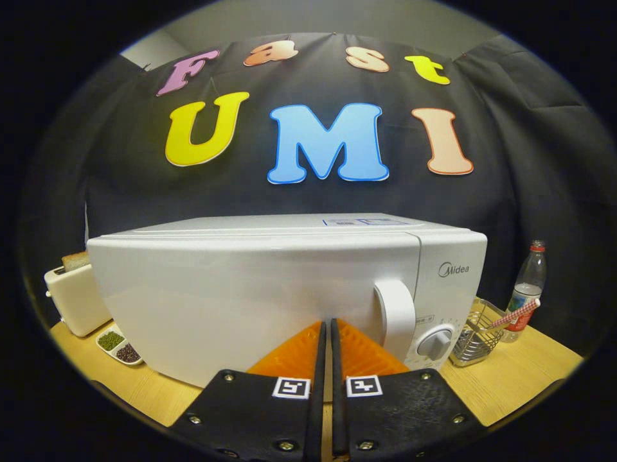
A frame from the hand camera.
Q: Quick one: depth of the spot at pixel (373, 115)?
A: roughly 51.9 centimetres
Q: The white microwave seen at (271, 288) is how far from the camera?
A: roughly 12.5 centimetres
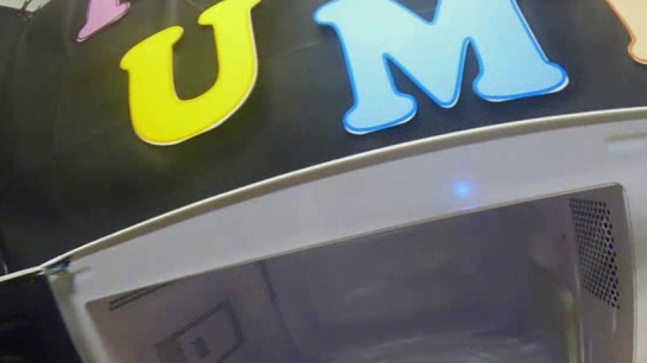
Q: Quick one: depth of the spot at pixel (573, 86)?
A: roughly 45.2 centimetres
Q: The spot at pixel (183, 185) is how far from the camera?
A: roughly 60.5 centimetres
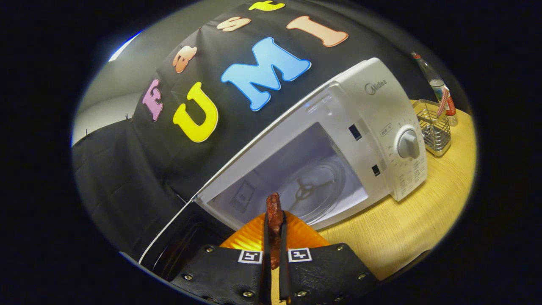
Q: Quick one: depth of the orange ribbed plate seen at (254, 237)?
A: roughly 8.8 centimetres
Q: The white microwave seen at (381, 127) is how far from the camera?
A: roughly 11.0 centimetres
